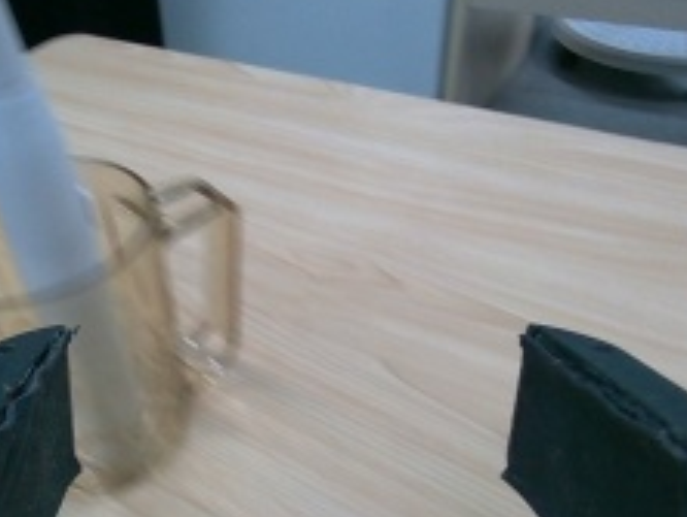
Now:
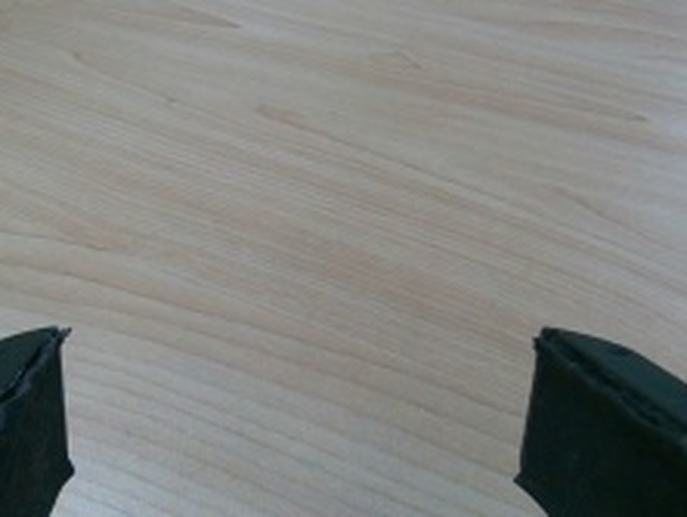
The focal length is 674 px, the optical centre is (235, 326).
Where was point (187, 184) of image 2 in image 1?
out of view
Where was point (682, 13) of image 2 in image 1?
out of view
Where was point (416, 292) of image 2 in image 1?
out of view
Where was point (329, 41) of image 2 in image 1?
[669, 363]
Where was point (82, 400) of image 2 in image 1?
out of view
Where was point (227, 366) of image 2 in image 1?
out of view
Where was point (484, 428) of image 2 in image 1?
out of view
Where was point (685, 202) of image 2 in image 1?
out of view
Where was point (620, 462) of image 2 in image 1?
on the gripper
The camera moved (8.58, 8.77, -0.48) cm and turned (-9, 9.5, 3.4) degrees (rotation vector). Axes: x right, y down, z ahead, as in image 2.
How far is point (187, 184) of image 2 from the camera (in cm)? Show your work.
Match in image 1: out of view, so can't triangulate
Estimated depth: about 24.1 cm
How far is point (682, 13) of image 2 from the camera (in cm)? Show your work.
Match in image 1: out of view, so can't triangulate
Estimated depth: about 30.7 cm
